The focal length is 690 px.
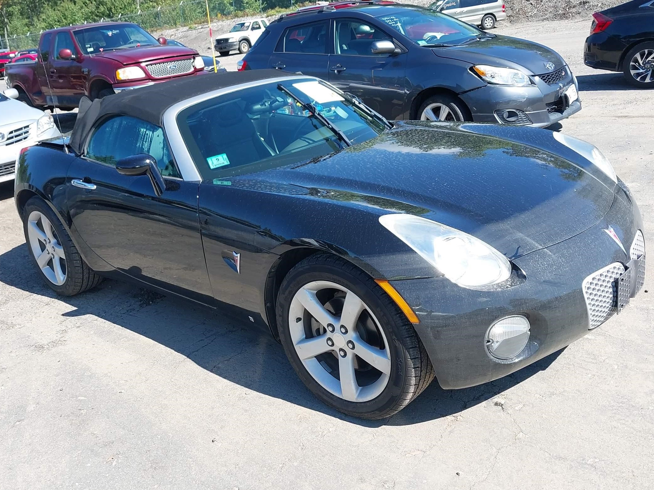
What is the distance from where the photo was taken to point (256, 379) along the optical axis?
3639mm

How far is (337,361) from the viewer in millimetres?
3310

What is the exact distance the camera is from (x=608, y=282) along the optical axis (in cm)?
303

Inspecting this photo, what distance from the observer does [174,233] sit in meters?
3.79

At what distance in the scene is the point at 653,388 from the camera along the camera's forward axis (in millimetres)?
3151

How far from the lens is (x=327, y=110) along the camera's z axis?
439 centimetres

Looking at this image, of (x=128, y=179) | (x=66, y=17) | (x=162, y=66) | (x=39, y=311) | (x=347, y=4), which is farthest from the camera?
(x=66, y=17)

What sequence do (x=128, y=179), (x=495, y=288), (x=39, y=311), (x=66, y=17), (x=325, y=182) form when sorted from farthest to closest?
1. (x=66, y=17)
2. (x=39, y=311)
3. (x=128, y=179)
4. (x=325, y=182)
5. (x=495, y=288)

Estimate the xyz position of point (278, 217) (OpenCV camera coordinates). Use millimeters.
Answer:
(-228, -131, 3240)

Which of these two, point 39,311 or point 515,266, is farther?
point 39,311

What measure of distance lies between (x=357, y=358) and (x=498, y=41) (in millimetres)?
5988

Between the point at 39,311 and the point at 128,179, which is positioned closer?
the point at 128,179

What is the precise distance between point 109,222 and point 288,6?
41.7 meters

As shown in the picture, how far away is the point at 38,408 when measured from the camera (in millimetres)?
3614

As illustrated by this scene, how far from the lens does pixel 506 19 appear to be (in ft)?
103

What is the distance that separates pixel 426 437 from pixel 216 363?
1.36m

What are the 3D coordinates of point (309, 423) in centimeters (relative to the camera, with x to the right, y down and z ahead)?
(-8, 84, 321)

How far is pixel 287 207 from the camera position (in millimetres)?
3250

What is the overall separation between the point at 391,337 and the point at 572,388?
98 centimetres

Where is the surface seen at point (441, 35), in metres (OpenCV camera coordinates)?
(1.33, -2.45, 7.98)

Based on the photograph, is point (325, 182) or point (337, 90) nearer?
point (325, 182)

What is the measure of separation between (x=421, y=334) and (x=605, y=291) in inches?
34.2

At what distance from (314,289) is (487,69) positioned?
4822 millimetres
